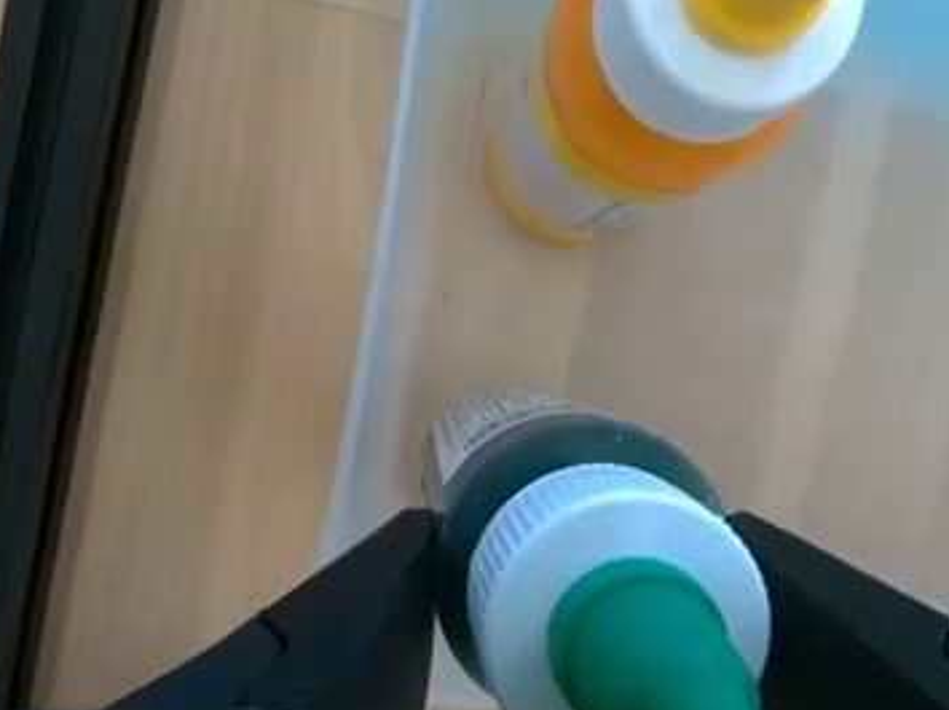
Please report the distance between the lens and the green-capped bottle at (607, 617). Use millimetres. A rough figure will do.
74 millimeters
